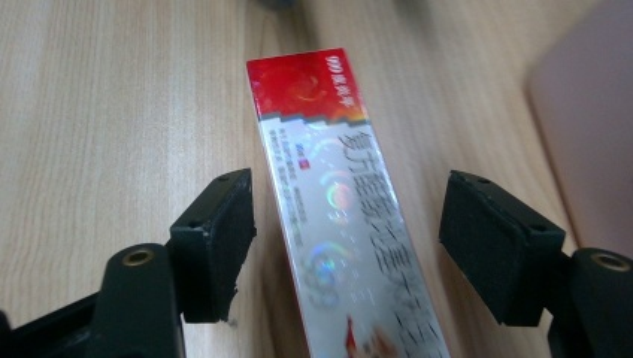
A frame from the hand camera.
How far does the camera sit from the surface at (487, 105)? No need to be exact. Write numbers in words.
six inches
How far does the camera sit from the surface at (269, 73)? No need to be exact. Write numbers in words.
five inches
How far does the camera sit from the surface at (523, 184)? No need to be exact. Write numbers in words.
six inches
